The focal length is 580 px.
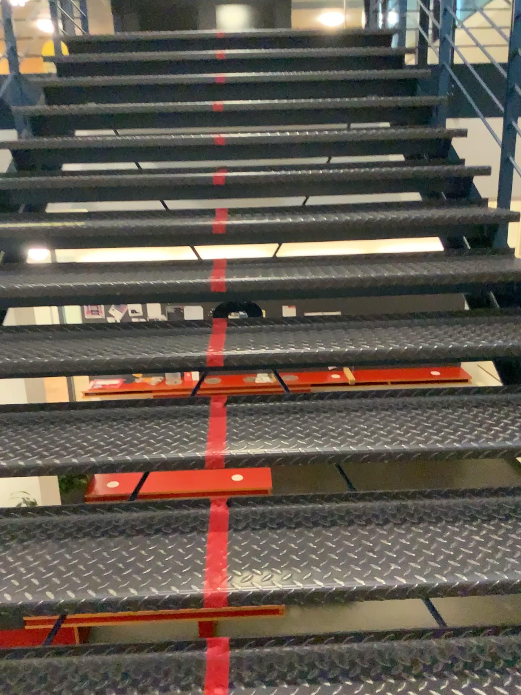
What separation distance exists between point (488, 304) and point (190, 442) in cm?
120

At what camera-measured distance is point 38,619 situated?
1244 millimetres

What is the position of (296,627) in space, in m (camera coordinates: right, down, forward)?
(0.08, 0.63, 1.26)

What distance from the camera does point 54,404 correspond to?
1720 millimetres

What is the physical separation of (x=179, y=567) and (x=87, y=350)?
2.46 feet

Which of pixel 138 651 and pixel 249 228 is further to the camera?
pixel 249 228

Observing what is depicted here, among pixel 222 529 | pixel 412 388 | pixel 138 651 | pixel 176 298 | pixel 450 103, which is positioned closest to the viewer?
pixel 138 651

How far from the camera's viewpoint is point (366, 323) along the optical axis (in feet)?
6.24

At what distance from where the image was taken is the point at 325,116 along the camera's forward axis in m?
2.85

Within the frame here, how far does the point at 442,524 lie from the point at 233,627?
558 millimetres

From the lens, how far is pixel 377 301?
6.74 feet

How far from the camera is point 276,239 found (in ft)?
7.56

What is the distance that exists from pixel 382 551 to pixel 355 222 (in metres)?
1.37

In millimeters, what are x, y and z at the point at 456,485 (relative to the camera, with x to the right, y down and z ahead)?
(513, 381, 1503)

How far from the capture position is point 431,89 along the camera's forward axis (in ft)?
9.82

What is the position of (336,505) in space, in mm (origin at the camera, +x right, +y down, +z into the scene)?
(199, 426, 1485)

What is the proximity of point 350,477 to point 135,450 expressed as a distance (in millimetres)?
557

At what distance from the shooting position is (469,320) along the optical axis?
1.88m

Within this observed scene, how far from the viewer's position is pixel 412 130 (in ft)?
9.27

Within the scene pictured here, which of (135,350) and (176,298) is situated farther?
(176,298)

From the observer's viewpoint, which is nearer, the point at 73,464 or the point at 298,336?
the point at 73,464

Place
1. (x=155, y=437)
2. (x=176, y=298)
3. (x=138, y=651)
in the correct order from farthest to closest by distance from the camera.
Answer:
(x=176, y=298)
(x=155, y=437)
(x=138, y=651)

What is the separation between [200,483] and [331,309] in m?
0.82
